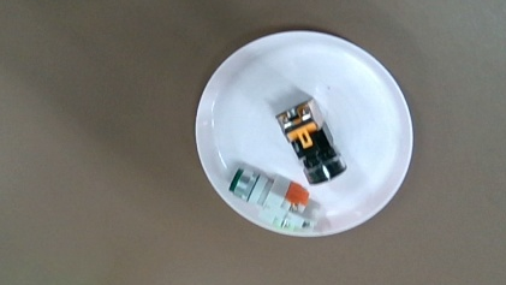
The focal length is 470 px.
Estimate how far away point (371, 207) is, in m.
0.407
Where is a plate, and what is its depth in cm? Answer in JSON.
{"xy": [285, 69], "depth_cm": 38.6}
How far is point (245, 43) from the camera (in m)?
0.393
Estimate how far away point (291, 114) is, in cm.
37.5
